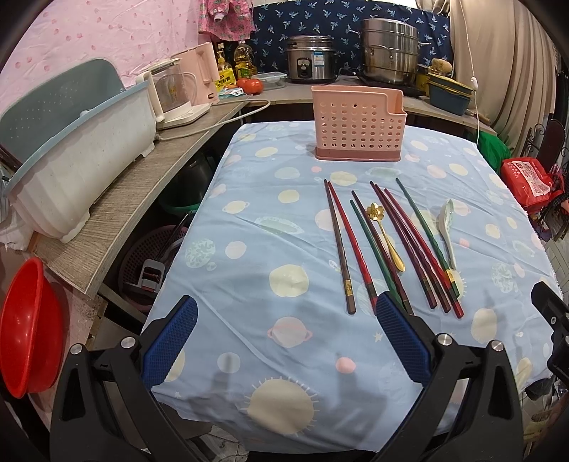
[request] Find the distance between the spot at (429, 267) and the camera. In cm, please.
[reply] 23.2
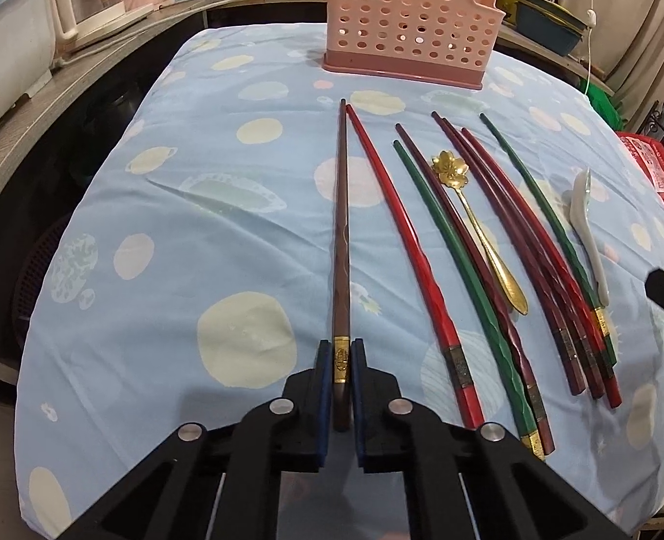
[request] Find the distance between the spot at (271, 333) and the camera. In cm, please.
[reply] 13.0
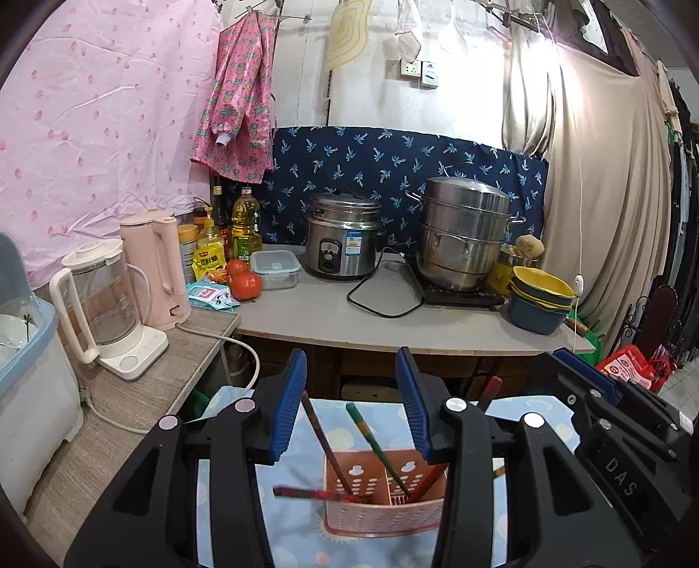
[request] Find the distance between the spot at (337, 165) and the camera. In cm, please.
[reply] 98.5
